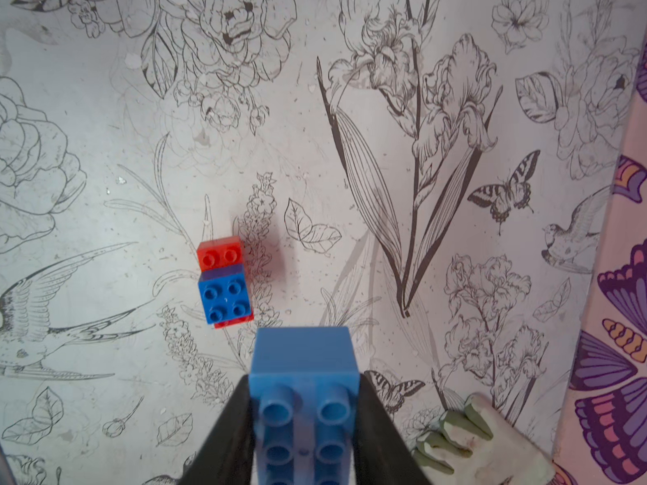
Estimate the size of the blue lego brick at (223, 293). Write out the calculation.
True span ≈ 3.6 cm
Edges: (219, 268), (229, 319)
Span in the image = √((229 − 219)² + (319 − 268)²) = 52 px
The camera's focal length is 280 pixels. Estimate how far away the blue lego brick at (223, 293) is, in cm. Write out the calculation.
Depth = focal length × true span / span in the image = 280 × 3.6 / 52 = 19.4 cm
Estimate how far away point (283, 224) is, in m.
0.271
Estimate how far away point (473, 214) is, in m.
0.315
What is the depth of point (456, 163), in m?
0.294
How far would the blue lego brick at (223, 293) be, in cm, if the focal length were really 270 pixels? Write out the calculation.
Depth = focal length × true span / span in the image = 270 × 3.6 / 52 = 18.7 cm
